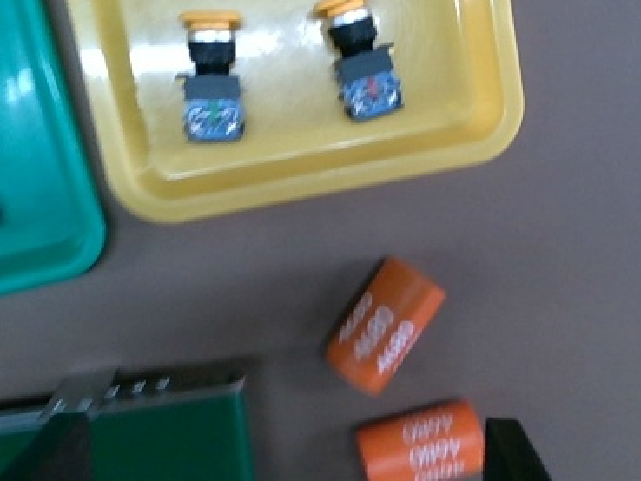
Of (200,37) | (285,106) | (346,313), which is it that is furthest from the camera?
(346,313)

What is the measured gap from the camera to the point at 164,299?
1.488 ft

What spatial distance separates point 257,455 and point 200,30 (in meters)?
0.29

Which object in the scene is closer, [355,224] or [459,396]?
[355,224]

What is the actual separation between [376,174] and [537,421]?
8.94 inches

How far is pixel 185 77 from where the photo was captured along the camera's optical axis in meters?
0.42

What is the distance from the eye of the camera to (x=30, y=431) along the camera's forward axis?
0.39 meters

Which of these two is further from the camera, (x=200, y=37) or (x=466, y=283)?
(x=466, y=283)

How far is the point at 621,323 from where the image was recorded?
494 mm

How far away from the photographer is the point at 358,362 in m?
0.44

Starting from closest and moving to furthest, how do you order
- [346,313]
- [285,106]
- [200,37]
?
[200,37]
[285,106]
[346,313]

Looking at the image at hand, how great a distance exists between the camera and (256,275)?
45.8cm

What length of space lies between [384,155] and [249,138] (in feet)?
0.29

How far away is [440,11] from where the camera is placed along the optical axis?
0.44 m

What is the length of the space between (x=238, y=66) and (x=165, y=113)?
0.06m

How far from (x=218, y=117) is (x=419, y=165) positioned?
0.431ft

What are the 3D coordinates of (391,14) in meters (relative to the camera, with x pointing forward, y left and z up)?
(0.433, -0.047, 0.149)

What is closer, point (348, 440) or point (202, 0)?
point (202, 0)

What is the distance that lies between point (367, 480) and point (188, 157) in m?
0.26

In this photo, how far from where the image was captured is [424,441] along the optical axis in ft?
1.50

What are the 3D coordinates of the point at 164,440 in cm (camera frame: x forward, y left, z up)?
(39.9, 9.0, -11.5)

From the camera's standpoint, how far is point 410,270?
0.44m

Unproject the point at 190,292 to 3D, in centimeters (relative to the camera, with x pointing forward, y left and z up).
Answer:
(45.5, 8.7, -3.4)
